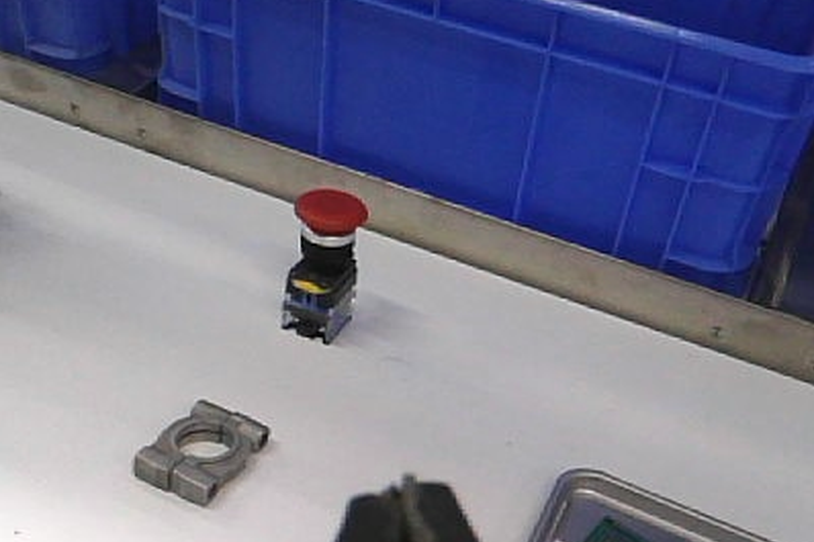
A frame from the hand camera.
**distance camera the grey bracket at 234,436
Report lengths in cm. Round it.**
approximately 46 cm

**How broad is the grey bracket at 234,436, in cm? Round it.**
approximately 5 cm

